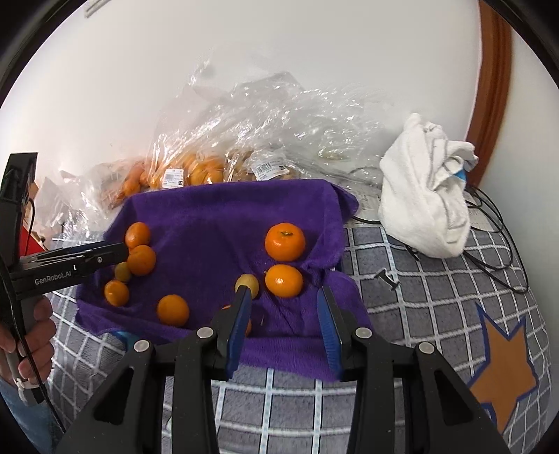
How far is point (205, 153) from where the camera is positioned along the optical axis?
14.22 inches

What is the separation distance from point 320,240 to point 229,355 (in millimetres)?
185

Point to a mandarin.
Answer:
(284, 280)

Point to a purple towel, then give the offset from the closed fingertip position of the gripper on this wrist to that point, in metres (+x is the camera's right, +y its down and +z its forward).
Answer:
[224,217], offset (-0.083, -0.065, 0.161)

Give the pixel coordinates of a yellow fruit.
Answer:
[248,284]

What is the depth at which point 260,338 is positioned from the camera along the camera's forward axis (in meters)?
0.15

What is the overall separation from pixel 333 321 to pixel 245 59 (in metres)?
0.41

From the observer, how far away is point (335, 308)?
94 mm

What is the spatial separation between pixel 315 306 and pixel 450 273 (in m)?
0.18

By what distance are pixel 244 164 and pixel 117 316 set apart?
27.4 centimetres

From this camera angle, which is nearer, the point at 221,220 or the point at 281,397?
the point at 281,397

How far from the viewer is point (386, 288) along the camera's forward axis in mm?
203

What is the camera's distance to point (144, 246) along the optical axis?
236mm

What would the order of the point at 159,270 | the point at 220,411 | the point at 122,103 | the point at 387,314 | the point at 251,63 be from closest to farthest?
the point at 220,411 < the point at 387,314 < the point at 159,270 < the point at 251,63 < the point at 122,103

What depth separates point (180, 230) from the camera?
0.28 metres

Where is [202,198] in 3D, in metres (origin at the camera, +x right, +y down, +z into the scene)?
(-0.117, -0.057, 0.295)

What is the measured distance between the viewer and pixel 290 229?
0.22 metres

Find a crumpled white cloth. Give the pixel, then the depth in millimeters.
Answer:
(426, 189), 198 millimeters

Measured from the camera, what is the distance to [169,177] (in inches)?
13.60

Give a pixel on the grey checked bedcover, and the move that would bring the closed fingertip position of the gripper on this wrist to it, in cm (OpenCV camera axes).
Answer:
[419,297], offset (14.6, 2.8, 6.3)

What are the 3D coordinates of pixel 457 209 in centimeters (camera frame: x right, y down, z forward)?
(22.6, -3.6, 20.9)

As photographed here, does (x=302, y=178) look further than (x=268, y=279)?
Yes
